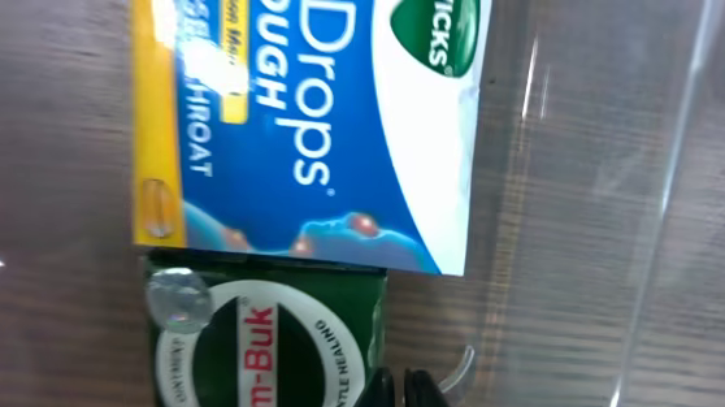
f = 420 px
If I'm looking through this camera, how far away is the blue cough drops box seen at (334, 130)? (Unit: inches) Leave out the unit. 3.6
